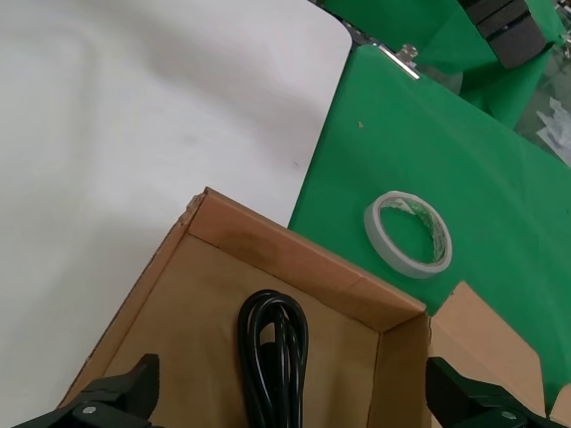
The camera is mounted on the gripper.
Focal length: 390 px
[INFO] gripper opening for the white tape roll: 3.5 inches.
